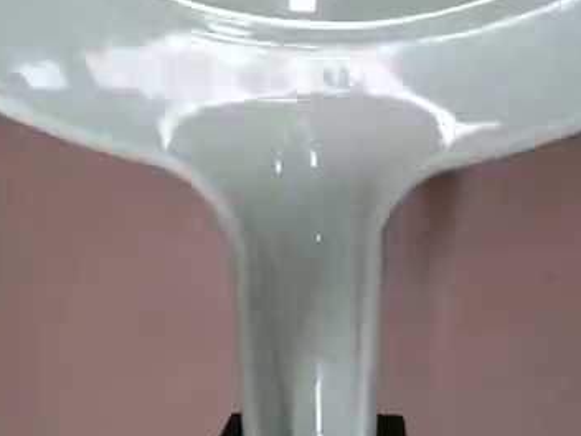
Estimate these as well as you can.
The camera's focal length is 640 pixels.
I wonder if point (38,121) is further away from the camera than point (481,246). Return JSON.
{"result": false}
I wonder if point (251,129) is further away from the camera than point (517,260). Return JSON.
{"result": false}
I wonder if point (533,134) is further away from the camera than point (20,175). Return JSON.
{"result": false}
What's the distance to point (114,342) from the camera position, in inches? Return JSON.
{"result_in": 11.2}
Tell me how far it is between point (114,342) and point (517,260). (Unit: inches) Return JSON.
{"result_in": 6.8}
Report the point-to-point distance between point (533,134) and point (481,246). (Unit: inches) Return JSON.
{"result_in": 5.2}
